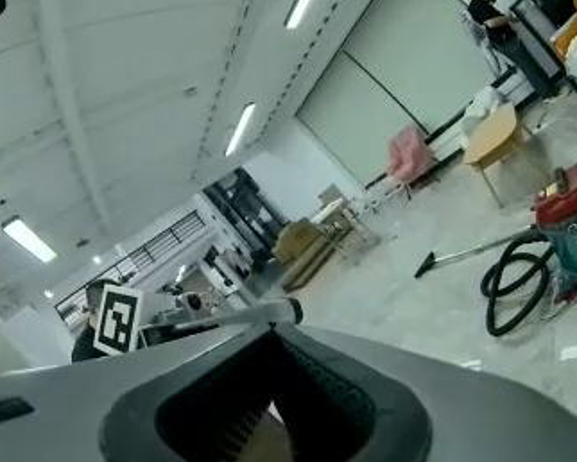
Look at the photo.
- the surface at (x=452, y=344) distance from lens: 1.29 m
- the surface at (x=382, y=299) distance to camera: 2.30 m
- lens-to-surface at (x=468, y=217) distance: 2.16 m
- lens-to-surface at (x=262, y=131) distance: 5.41 m
